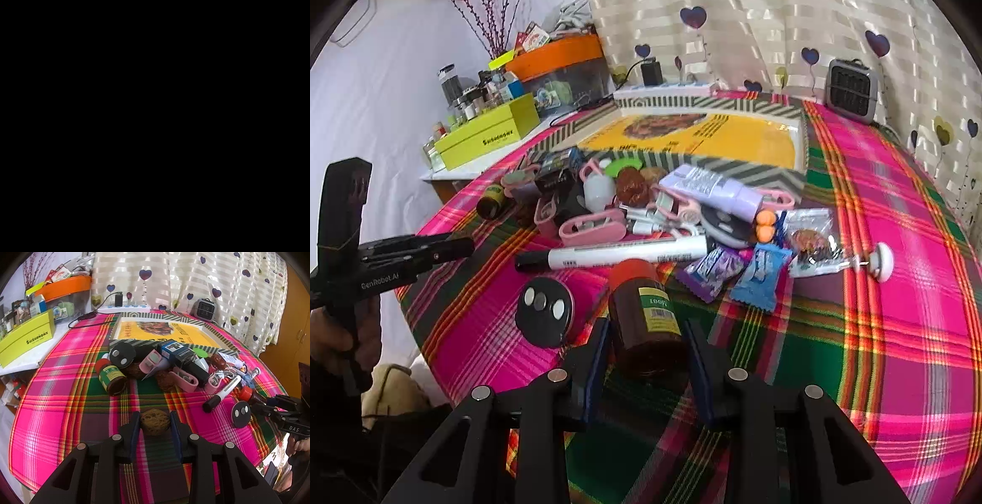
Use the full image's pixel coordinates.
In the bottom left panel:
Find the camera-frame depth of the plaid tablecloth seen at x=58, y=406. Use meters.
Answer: Depth: 0.127 m.
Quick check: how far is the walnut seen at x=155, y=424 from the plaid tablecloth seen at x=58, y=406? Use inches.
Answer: That's roughly 5.6 in.
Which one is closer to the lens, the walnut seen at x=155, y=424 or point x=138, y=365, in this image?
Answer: The walnut seen at x=155, y=424 is closest.
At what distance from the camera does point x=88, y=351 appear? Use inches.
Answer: Roughly 8.9 in.
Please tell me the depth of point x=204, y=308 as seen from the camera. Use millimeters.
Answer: 535 mm from the camera.
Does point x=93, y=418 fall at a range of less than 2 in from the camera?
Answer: no
